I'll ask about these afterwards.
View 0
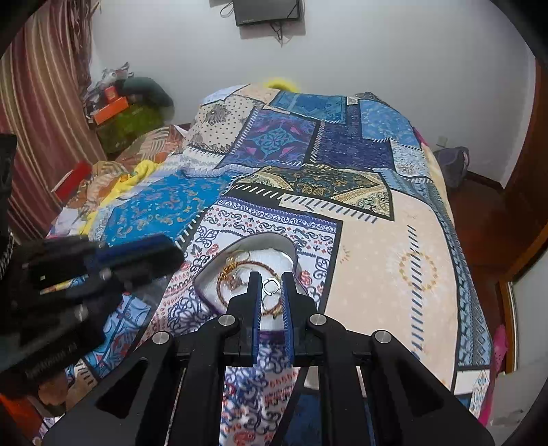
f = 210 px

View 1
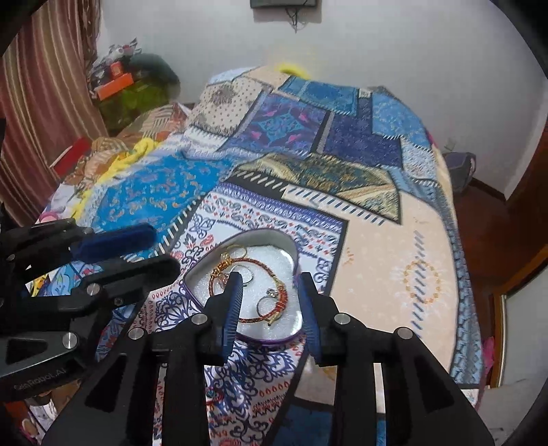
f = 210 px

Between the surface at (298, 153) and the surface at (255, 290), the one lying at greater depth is the surface at (298, 153).
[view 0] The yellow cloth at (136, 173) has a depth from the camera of 0.574 meters.
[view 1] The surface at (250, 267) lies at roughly 0.177 meters from the camera.
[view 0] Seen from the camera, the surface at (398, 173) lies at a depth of 0.411 meters.
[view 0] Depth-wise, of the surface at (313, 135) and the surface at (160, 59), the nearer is the surface at (313, 135).
